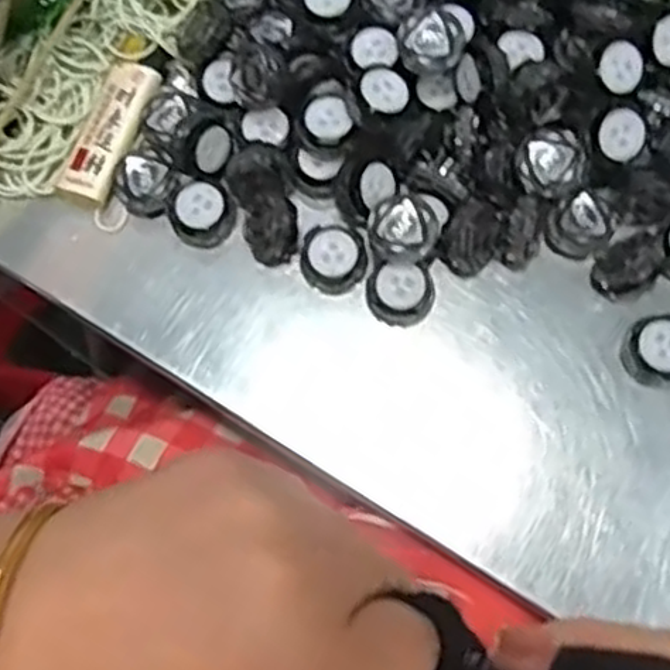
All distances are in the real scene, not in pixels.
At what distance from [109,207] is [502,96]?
6.84 inches

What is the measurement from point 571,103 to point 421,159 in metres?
0.07

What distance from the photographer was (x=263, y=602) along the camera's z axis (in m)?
0.21

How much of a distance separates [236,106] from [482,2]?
118mm

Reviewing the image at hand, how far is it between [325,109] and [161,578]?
219 millimetres

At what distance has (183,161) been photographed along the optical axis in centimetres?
37.3

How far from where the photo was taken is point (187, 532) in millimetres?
218

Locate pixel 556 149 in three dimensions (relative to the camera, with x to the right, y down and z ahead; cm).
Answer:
(9.1, -7.6, 36.2)

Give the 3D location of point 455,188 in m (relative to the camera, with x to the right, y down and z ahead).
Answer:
(0.050, -0.061, 0.369)

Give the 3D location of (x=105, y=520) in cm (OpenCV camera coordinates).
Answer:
(-5.7, 4.6, 22.8)

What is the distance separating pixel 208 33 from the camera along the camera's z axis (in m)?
0.38

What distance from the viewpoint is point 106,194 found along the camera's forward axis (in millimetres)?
384

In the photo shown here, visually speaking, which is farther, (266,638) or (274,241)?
(274,241)

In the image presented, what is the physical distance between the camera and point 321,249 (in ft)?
1.21

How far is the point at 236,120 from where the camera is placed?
1.261ft

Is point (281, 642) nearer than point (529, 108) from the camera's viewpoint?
Yes

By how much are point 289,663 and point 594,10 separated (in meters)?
0.28

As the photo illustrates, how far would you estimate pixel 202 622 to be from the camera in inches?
8.23

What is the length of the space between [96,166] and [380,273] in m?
0.13

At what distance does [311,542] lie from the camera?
0.23m

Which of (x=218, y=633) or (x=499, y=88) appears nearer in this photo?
(x=218, y=633)
